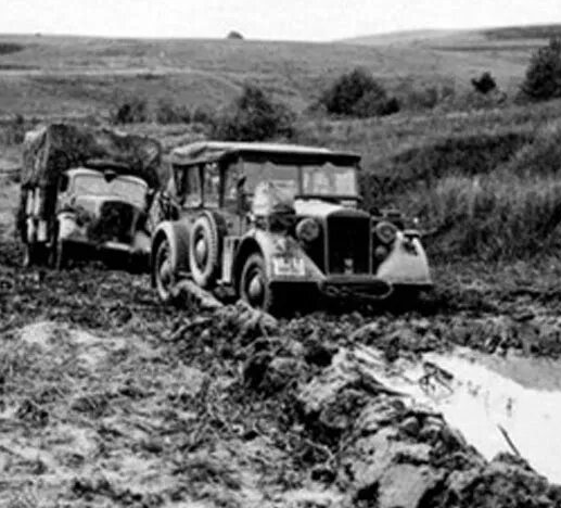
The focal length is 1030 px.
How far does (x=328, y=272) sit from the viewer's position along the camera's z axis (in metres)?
10.8

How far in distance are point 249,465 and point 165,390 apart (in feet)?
6.41

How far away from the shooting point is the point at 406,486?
5.16 metres

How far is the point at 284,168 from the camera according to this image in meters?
11.5

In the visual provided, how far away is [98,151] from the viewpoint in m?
17.6

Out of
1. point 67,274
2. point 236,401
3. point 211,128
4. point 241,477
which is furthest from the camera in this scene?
point 211,128

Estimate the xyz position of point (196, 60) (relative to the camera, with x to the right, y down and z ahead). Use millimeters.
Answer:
(-6067, -14157, 77178)

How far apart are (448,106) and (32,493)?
3110 cm

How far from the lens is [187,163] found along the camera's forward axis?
12403mm

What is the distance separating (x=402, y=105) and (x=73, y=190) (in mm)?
27536

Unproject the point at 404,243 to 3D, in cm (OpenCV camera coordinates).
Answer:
(135, -11, 1123)

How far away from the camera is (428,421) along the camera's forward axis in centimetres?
619

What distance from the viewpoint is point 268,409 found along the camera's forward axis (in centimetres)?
732

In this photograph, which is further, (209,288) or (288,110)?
(288,110)

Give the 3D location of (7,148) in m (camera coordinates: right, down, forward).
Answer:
(-8.75, -3.37, 33.99)

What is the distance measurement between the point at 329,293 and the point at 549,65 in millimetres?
28403

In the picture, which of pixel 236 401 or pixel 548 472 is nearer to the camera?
pixel 548 472

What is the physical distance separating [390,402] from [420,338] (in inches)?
127

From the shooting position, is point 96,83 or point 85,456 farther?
point 96,83

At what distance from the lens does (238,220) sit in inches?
450

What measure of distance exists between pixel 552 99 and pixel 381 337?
2417cm

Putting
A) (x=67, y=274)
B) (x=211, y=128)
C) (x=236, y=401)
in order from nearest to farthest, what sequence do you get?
(x=236, y=401) → (x=67, y=274) → (x=211, y=128)

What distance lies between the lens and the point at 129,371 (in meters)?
8.52
